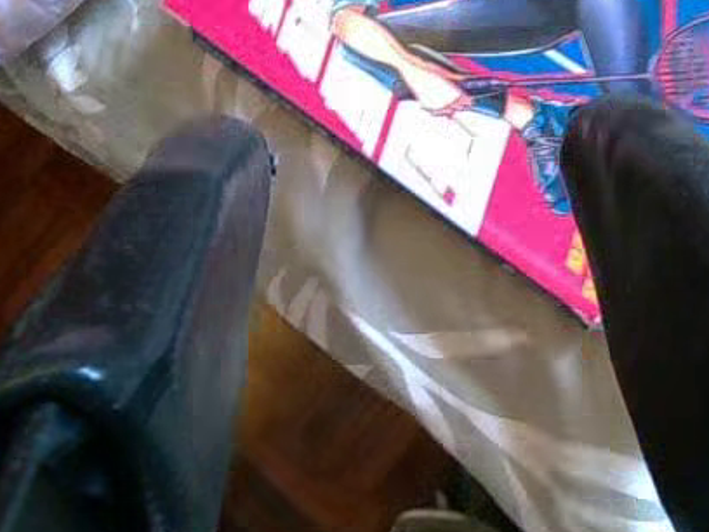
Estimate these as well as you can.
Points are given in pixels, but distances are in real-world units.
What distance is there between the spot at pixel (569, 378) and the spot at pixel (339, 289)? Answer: 91 mm
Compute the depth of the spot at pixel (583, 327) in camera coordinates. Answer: 236 mm
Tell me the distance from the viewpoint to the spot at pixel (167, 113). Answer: 293 mm
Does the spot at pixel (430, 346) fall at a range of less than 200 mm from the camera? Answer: No
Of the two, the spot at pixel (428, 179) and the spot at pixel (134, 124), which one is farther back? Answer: The spot at pixel (134, 124)
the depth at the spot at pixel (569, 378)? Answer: 243 mm
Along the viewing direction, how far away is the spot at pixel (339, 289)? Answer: 271 mm
